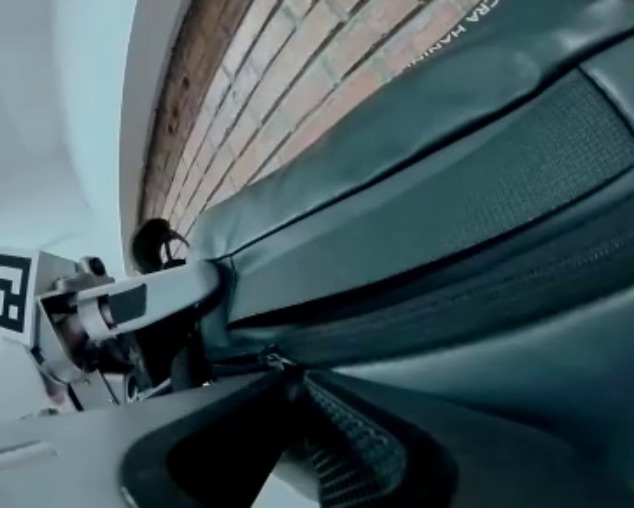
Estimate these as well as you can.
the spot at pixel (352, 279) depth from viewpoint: 12 centimeters
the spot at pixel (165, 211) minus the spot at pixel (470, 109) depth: 94 centimeters
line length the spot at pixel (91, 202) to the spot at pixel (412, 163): 263 centimeters
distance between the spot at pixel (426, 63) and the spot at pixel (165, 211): 116 centimeters
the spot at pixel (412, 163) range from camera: 10 centimeters
